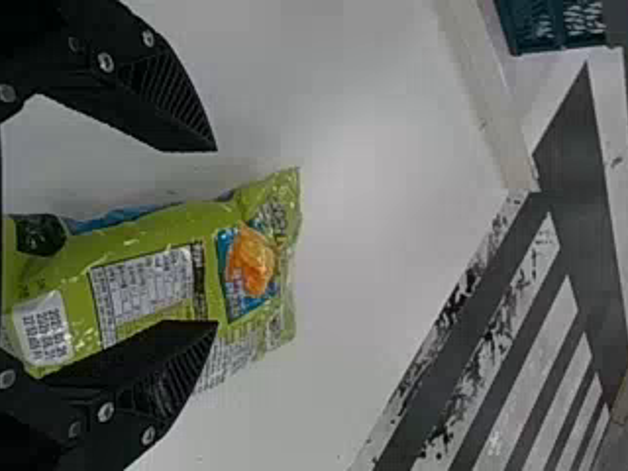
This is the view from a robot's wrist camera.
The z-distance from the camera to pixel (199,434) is 37.9 cm.
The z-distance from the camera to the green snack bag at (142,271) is 26.5 cm.
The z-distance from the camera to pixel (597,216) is 312.2 cm.
